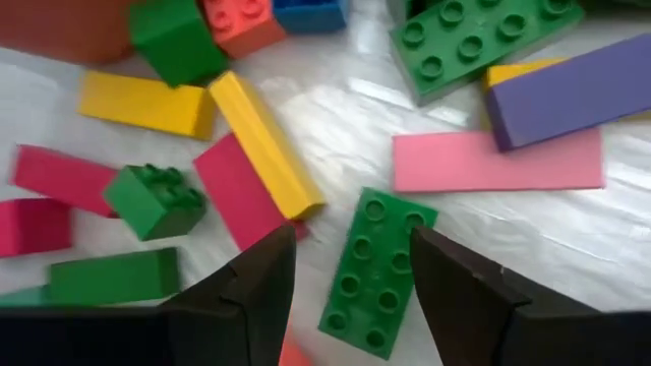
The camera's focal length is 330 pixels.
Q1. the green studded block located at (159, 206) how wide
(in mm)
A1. 44 mm

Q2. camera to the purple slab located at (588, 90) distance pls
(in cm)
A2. 11.2 cm

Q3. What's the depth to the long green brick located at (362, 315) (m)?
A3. 0.135 m

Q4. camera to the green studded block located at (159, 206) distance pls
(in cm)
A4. 14.8 cm

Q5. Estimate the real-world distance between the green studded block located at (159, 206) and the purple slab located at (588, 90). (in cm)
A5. 17.3 cm

